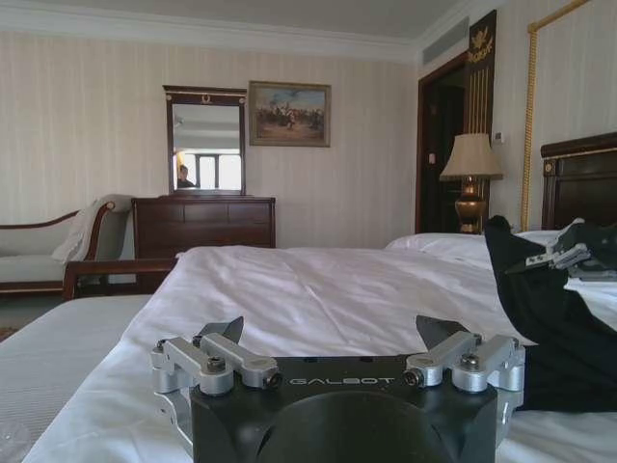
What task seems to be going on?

Handling dark fabric on a bed

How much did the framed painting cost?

The photo doesn't show what the painting cost, so I can't tell.

Determine whether the cloth at pixel (x=540, y=319) is positioned at a distance of less than 0.2 m from the camera.

Nope

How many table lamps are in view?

There is one table lamp.

